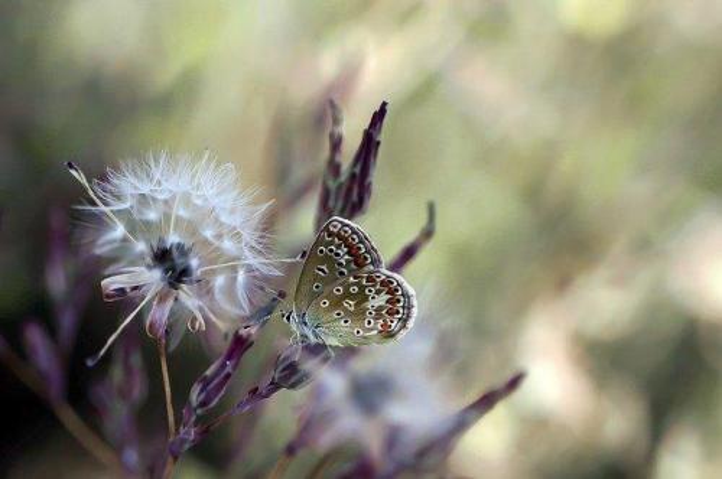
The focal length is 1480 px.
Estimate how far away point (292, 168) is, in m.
0.228
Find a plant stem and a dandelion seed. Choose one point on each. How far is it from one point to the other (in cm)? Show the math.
Plant stem: at (166, 390), depth ≈ 16.3 cm
Dandelion seed: at (178, 240), depth ≈ 17.0 cm
Gap in the image plane ≈ 1.7 cm
Depth gap = 17.0 - 16.3 = 0.7 cm
Straight-line distance = sqrt(gap in the image plane^2 + depth gap^2) = sqrt(1.7^2 + 0.7^2) = 1.8 cm
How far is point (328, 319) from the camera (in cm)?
16.9
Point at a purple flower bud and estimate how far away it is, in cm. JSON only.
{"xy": [357, 173], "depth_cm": 16.5}
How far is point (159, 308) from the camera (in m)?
0.161
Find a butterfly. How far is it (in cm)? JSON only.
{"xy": [348, 292], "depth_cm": 17.0}
